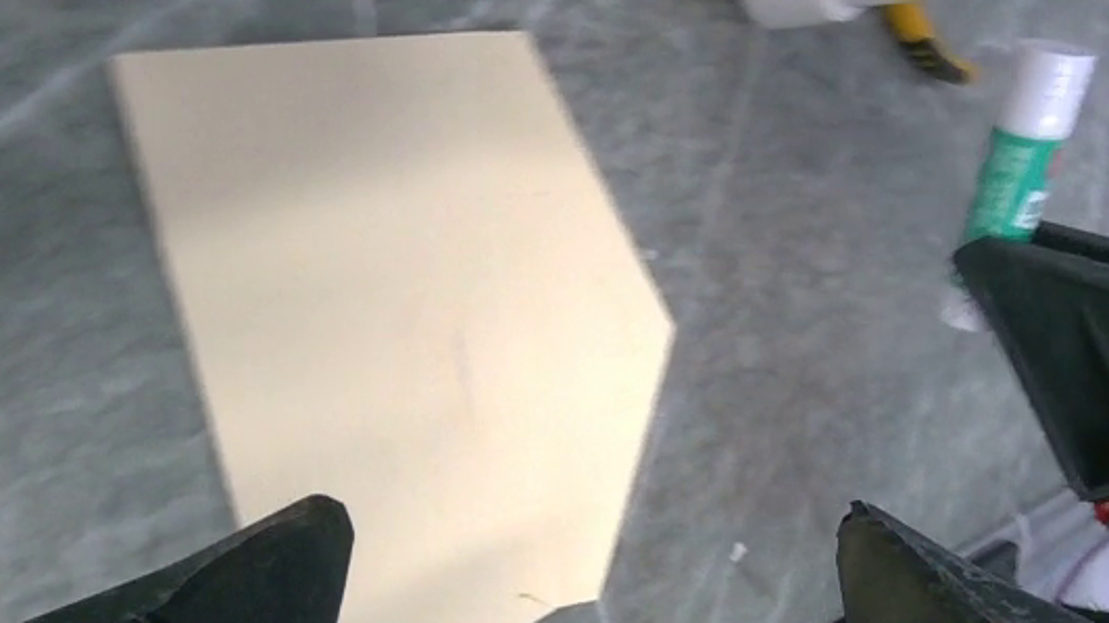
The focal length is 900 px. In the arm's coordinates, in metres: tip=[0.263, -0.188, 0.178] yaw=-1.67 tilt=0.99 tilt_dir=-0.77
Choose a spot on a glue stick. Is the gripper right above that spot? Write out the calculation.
Glue stick: at (1053, 65)
Spot straight below the gripper: (226, 396)
Offset right in the image ≈ 0.153 m
Offset up in the image ≈ 0.093 m
Image right, in the arm's axes = (cos(yaw), sin(yaw)) = (cos(-1.67), sin(-1.67)) = (-0.099, -0.995)
Image up, in the arm's axes = (-sin(yaw), cos(yaw)) = (0.995, -0.099)
Move = offset right · image right + offset up · image up = 0.153 · (-0.099, -0.995) + 0.093 · (0.995, -0.099) = (0.077, -0.161) m
Goal = tip + move = (0.263, -0.188) + (0.077, -0.161) = (0.340, -0.349) m
Length of the move = √(0.077² + (-0.161)²) = 0.178 m
Lined up (within 0.02 m)? 0.178 ≥ 0.02, so no
